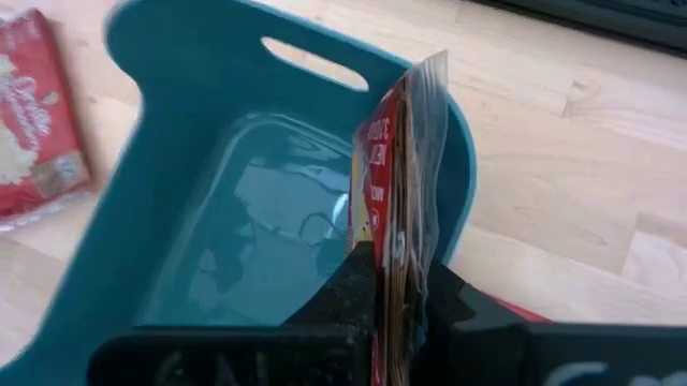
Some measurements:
<question>Along the viewing direction, how far away is pixel x=209, y=264?
(a) 44.9 cm
(b) 25.8 cm</question>
<answer>b</answer>
<question>Along the viewing direction, how far away is pixel x=179, y=299?
(a) 64.3 cm
(b) 40.7 cm
(c) 16.3 cm
(d) 25.8 cm</question>
<answer>d</answer>
<question>Along the viewing direction, how far away is pixel x=612, y=300?
(a) 35.1 cm
(b) 23.1 cm</question>
<answer>b</answer>
